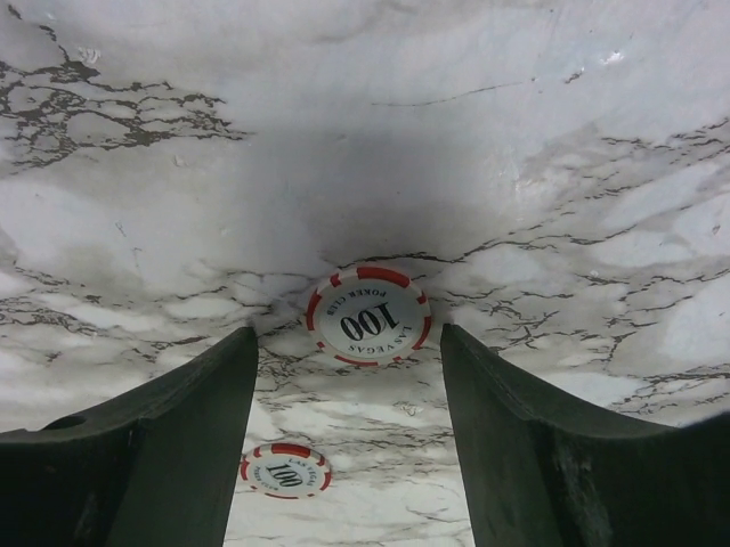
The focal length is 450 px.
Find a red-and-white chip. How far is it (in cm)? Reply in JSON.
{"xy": [368, 313], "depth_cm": 14.5}
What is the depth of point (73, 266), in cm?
13.6
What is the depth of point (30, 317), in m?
0.148
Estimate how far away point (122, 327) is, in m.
0.151
